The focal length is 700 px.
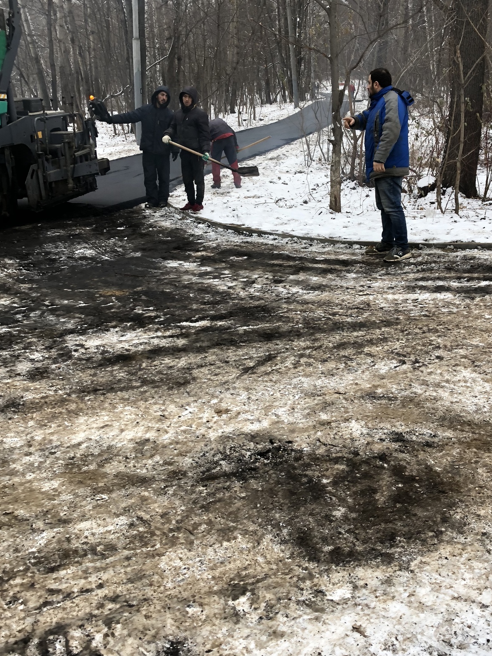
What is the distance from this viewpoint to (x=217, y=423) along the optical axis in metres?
3.66

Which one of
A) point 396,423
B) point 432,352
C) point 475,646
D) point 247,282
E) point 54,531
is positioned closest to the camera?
point 475,646

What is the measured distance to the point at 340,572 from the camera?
8.20 ft

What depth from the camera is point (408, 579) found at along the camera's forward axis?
2440 mm

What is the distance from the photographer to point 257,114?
32394 millimetres

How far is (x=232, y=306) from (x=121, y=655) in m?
3.72

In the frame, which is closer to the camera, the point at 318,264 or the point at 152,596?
the point at 152,596

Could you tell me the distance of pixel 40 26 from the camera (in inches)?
1862

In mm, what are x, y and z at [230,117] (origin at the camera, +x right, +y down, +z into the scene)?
(-690, -9342, 30725)

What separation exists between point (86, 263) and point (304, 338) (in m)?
3.42

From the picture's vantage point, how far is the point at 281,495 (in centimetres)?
297

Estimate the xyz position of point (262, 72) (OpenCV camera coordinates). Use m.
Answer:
(0.93, -13.94, 37.65)

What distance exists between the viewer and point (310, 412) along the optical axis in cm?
372

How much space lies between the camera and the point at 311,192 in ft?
37.4

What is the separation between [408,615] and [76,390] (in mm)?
2514

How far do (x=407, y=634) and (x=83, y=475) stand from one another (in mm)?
1642

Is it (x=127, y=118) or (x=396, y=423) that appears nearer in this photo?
(x=396, y=423)

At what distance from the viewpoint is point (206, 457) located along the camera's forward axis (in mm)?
3319

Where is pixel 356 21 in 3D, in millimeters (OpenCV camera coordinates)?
(2302, -6385, 14287)

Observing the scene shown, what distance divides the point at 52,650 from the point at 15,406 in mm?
1969

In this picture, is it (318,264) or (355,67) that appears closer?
(318,264)

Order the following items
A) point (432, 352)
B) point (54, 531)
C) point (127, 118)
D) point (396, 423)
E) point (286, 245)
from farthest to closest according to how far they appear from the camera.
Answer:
point (127, 118)
point (286, 245)
point (432, 352)
point (396, 423)
point (54, 531)

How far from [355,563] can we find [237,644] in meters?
0.54
